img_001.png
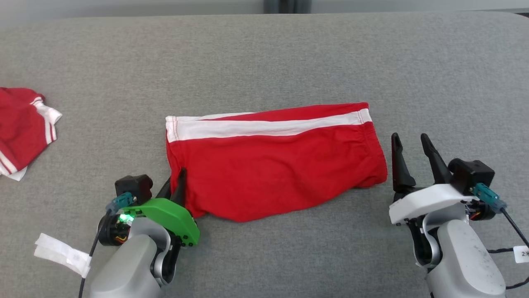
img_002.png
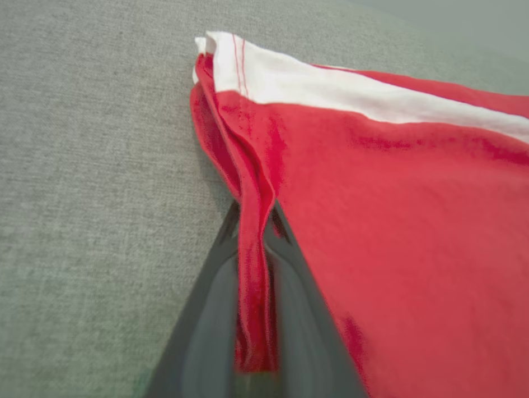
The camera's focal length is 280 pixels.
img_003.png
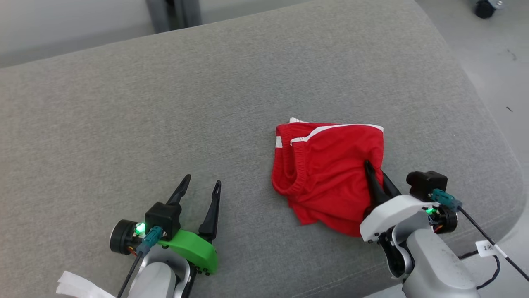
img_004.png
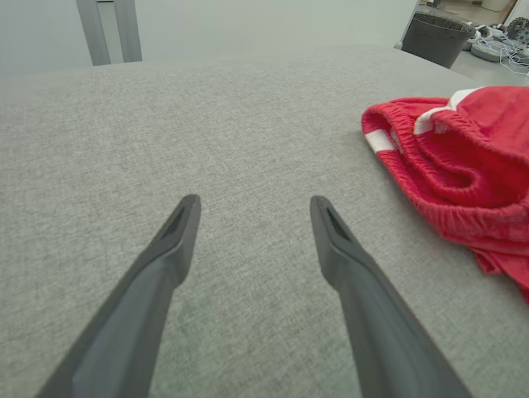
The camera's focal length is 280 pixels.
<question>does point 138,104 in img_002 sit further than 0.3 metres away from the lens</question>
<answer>No</answer>
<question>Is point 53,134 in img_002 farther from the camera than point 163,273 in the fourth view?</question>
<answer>Yes</answer>
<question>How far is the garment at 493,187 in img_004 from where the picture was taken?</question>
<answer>0.155 metres</answer>
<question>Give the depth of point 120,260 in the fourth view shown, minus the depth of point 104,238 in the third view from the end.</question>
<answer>0.028 metres</answer>
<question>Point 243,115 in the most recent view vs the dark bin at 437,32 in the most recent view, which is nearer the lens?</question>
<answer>Point 243,115 in the most recent view</answer>
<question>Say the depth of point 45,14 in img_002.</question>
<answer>0.129 metres</answer>
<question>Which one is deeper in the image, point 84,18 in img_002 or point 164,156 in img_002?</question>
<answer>Point 84,18 in img_002</answer>
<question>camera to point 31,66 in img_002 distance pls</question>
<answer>0.111 metres</answer>
